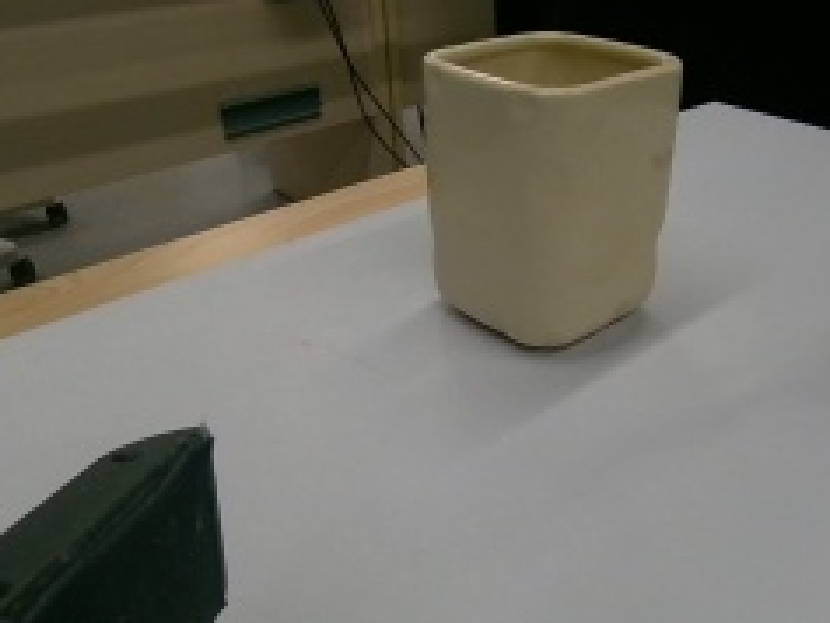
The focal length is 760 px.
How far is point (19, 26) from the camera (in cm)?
113.9
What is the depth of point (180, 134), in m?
1.370
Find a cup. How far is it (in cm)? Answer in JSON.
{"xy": [551, 106], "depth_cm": 25.5}
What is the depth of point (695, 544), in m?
0.235
